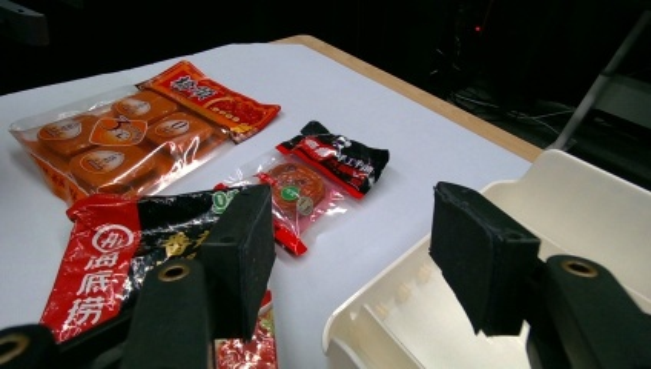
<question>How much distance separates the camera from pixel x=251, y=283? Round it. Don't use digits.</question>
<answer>Seven centimetres</answer>
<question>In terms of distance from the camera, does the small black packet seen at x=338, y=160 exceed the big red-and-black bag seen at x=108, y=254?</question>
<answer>Yes</answer>
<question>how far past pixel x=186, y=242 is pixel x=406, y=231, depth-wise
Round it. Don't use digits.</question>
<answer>Four centimetres</answer>
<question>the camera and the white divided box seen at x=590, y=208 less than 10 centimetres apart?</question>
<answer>No</answer>
